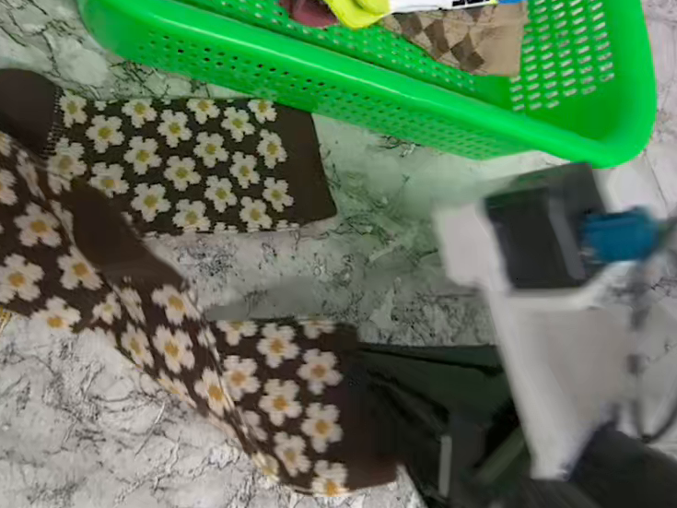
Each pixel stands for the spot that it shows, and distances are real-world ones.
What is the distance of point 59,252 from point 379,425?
0.162 metres

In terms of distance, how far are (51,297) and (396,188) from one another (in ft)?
0.747

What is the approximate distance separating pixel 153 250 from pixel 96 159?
0.053 meters

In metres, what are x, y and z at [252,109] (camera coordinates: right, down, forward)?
(-0.052, -0.081, 0.361)

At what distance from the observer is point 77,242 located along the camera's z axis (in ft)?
0.917

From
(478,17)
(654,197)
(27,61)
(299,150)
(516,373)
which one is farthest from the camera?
(654,197)

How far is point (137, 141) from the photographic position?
0.315 m

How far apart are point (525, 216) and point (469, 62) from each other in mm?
282

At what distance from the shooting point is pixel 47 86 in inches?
11.39

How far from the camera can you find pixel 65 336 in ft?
0.916

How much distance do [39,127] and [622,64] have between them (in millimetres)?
350

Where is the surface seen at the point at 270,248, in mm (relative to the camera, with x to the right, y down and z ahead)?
(-40, -4, 351)

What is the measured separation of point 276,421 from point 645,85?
290 mm

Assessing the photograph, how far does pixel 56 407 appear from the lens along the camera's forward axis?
0.272m

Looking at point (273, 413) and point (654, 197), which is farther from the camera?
point (654, 197)

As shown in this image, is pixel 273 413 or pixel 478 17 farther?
pixel 478 17

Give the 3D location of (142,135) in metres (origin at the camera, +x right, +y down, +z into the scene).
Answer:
(-0.106, -0.060, 0.318)

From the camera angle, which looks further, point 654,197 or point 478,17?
point 654,197

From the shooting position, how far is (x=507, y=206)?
20.3 centimetres

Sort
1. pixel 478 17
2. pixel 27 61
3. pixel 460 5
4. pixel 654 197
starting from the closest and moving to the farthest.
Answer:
pixel 27 61
pixel 460 5
pixel 478 17
pixel 654 197

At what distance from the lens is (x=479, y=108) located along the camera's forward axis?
1.070ft

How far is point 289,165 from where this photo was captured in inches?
14.35

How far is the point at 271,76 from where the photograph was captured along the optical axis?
31.9 centimetres
